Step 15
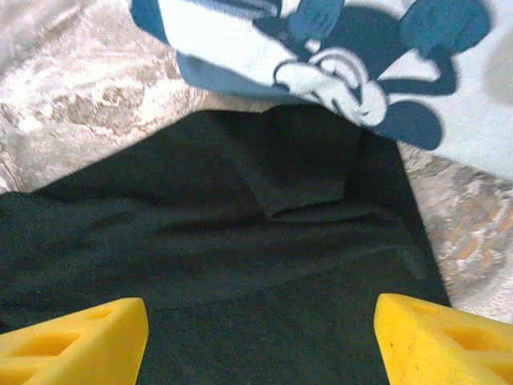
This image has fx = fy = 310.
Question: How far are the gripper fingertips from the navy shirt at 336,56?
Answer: 93 mm

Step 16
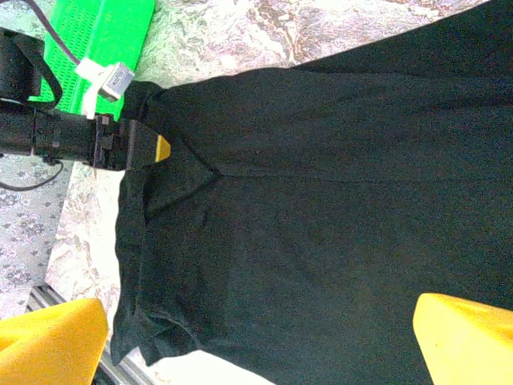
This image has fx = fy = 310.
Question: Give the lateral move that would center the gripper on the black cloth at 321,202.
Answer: right 62 mm

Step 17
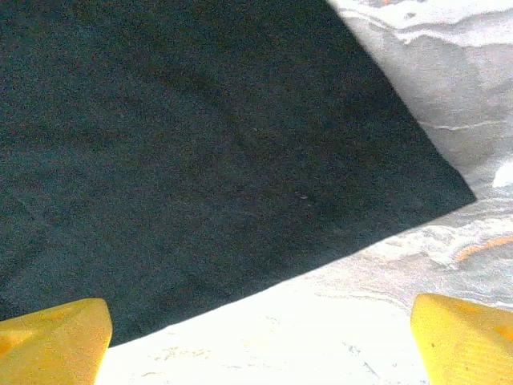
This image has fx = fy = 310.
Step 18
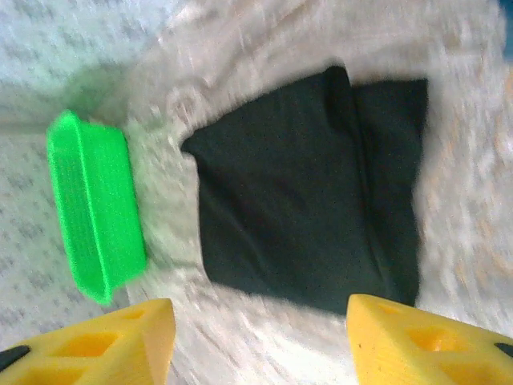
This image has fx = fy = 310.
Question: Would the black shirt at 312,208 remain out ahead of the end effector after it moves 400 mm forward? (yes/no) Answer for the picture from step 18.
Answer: no

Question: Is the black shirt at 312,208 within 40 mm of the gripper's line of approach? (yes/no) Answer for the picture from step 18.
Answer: no

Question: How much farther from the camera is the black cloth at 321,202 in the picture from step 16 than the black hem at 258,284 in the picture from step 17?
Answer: 138 mm

